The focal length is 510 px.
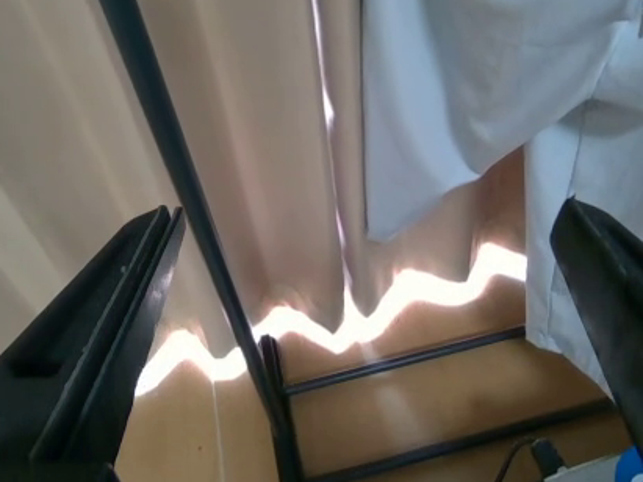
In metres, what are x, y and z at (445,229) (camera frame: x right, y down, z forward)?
(0.193, -0.019, 0.790)

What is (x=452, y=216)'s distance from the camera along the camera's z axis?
0.772 m

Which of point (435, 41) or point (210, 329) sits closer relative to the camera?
point (435, 41)

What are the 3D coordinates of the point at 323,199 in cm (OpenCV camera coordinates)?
(0.2, -5.1, 62.5)

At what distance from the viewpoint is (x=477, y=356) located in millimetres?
853

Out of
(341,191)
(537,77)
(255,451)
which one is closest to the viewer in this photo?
(537,77)

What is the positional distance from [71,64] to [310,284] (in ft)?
1.421

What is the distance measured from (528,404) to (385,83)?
0.587 m

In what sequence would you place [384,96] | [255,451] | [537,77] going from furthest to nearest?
[255,451] → [384,96] → [537,77]

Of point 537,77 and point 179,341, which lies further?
point 179,341

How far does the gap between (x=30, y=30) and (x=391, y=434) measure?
69.7 centimetres

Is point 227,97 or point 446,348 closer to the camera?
point 227,97

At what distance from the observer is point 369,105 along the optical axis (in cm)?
50.8

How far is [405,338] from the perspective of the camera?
2.895ft

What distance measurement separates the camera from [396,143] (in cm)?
52.2

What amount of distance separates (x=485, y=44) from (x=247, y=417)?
661 mm

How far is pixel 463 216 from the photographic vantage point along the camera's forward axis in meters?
0.788

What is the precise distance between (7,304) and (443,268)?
0.661 metres

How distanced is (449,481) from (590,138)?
1.791ft

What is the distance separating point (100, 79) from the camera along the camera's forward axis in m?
0.476

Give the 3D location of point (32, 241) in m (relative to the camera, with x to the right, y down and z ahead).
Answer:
(-0.343, 0.001, 0.604)

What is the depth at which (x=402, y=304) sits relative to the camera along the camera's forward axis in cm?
89.8

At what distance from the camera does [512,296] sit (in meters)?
0.920
